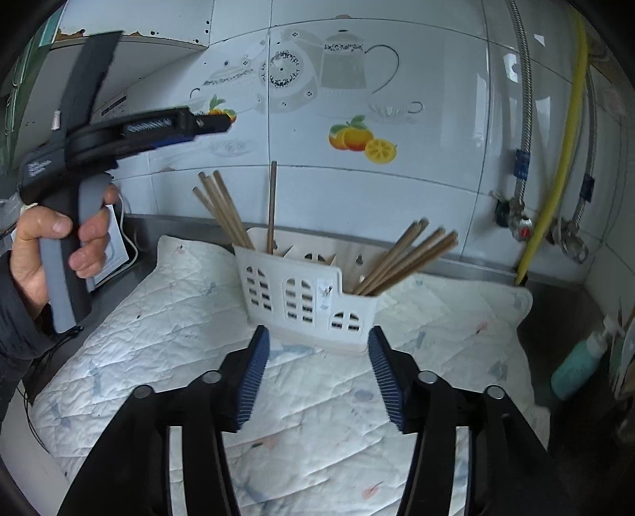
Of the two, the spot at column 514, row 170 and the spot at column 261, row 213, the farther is the spot at column 261, row 213.
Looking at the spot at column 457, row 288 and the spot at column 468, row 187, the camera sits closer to the spot at column 468, row 187.
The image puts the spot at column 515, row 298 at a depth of 309mm.
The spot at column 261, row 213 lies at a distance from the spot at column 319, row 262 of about 161mm.
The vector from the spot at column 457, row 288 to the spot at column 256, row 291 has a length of 307mm.
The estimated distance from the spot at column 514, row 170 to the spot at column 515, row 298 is 208mm.
